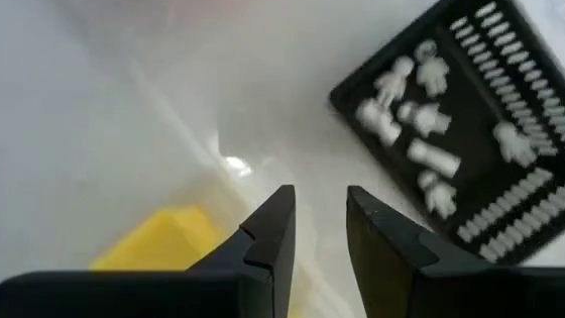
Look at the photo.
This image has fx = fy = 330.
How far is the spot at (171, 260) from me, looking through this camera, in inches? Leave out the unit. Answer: 9.7
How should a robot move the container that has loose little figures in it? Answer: Keep it level and move it slowly so the loose figures don't slide or spill out.
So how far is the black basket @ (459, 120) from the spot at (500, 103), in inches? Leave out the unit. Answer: 1.2
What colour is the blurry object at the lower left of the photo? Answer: The blurry object at the lower left is yellow.
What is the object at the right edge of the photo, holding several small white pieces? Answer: A black tray
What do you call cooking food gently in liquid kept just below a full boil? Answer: Simmering
